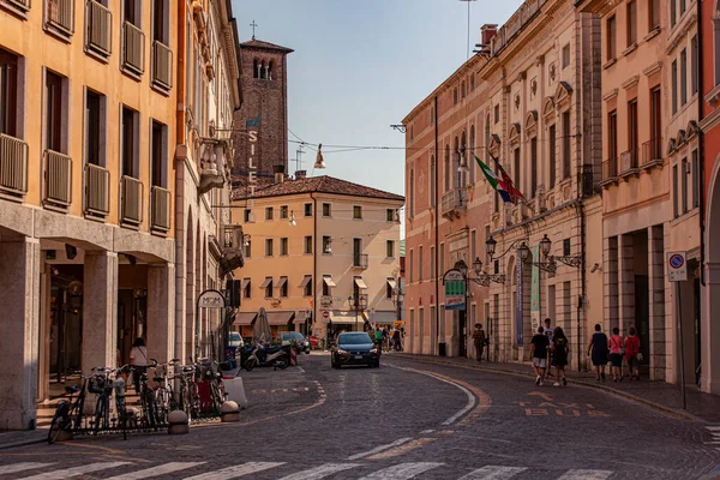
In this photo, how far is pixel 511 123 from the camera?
5738 cm

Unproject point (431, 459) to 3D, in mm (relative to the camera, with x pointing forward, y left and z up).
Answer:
(15852, -855, -2621)

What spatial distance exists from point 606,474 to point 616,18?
29700 millimetres

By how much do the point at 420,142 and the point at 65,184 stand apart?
55559 mm

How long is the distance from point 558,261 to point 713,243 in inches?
670

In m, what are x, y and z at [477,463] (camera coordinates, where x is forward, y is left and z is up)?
(15.34, -1.36, -2.59)

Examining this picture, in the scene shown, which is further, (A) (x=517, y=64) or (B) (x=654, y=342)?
(A) (x=517, y=64)

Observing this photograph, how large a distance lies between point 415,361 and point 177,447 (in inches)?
1735

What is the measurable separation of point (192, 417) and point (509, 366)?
28.8 metres

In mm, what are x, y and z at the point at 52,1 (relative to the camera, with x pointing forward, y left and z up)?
(23141, 5379, 4162)

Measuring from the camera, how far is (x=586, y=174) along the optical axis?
45.6 meters

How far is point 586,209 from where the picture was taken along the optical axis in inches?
1772

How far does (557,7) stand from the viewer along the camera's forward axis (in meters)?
49.1

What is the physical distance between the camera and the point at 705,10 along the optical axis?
30.9 metres

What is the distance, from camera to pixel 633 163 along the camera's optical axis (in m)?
39.4

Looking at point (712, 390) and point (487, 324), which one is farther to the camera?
point (487, 324)

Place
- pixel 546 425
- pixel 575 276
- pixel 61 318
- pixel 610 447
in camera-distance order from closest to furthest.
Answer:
pixel 610 447 → pixel 546 425 → pixel 61 318 → pixel 575 276

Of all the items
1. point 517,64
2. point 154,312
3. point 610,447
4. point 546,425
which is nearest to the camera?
point 610,447

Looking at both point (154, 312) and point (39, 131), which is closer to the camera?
point (39, 131)

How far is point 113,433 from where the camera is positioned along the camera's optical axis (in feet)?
68.2

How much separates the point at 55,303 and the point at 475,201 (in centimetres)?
3254

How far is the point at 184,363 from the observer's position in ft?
107

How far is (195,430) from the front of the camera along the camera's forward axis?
21.7 metres
